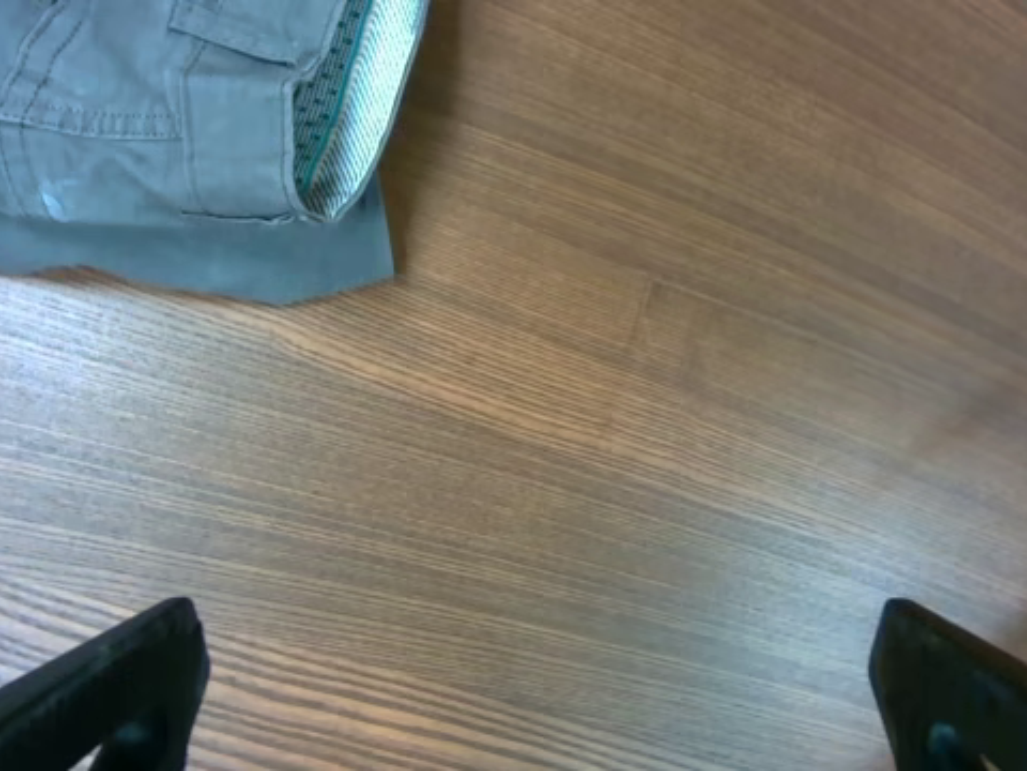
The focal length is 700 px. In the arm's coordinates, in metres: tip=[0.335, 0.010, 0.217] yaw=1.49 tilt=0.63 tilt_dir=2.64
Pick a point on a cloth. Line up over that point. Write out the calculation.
Cloth: at (88, 129)
Going straight down, the gripper lands at: (397, 517)
Error right in the image ≈ -0.112 m
Error up in the image ≈ 0.134 m
Image right, in the arm's axes = (cos(yaw), sin(yaw)) = (cos(1.49), sin(1.49)) = (0.081, 0.997)
Image up, in the arm's axes = (-sin(yaw), cos(yaw)) = (-0.997, 0.081)
Move = error right × image right + error up × image up = -0.112 × (0.081, 0.997) + 0.134 × (-0.997, 0.081) = (-0.143, -0.101) m
Goal = tip + move = (0.335, 0.010) + (-0.143, -0.101) = (0.192, -0.091) m
Distance to move = √((-0.143)² + (-0.101)²) = 0.175 m
Already lined up (within 0.02 m)? 0.175 ≥ 0.02, so no
